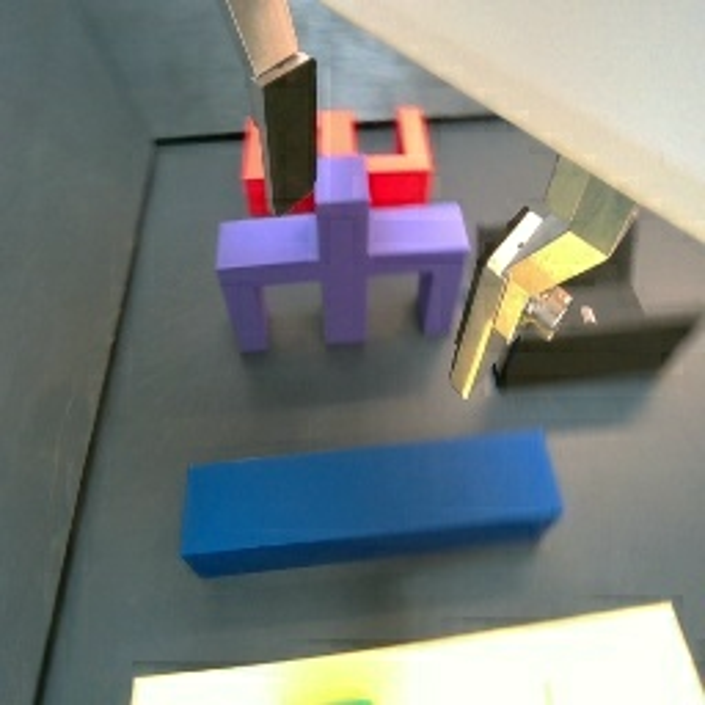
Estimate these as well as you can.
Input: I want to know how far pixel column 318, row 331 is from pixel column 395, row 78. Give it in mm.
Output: I'd say 219 mm.
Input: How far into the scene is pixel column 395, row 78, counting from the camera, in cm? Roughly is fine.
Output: The depth is 41 cm.
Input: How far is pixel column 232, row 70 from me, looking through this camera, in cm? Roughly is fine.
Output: That's 41 cm.
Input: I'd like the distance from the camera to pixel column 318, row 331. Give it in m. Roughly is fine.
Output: I'd say 0.32 m.
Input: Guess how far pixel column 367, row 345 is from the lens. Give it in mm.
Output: It's roughly 315 mm from the lens.
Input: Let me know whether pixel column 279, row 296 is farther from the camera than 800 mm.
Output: No.
